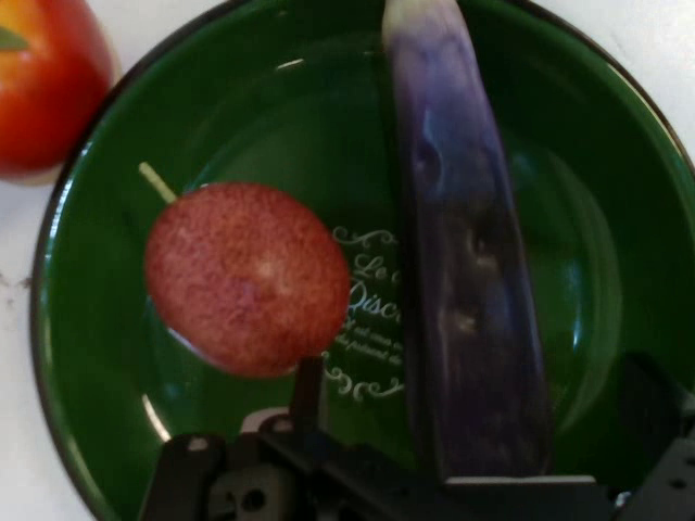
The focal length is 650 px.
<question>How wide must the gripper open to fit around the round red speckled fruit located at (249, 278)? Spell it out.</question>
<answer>Seven centimetres.</answer>
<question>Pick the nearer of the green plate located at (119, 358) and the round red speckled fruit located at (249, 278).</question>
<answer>The round red speckled fruit.</answer>
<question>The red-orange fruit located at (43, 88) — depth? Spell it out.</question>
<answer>Twenty-one centimetres.</answer>
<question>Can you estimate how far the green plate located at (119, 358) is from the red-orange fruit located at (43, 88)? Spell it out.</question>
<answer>Ten centimetres.</answer>
